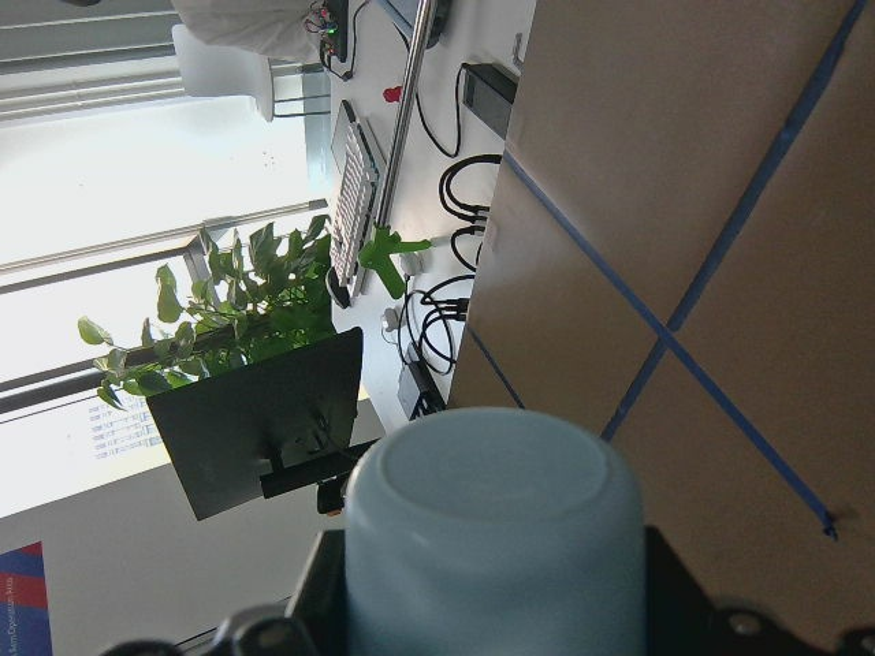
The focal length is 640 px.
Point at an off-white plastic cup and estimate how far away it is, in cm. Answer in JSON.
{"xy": [496, 526], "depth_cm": 10.3}
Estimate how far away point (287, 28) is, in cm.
137.8
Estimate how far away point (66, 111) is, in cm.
309.6
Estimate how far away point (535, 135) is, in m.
0.538
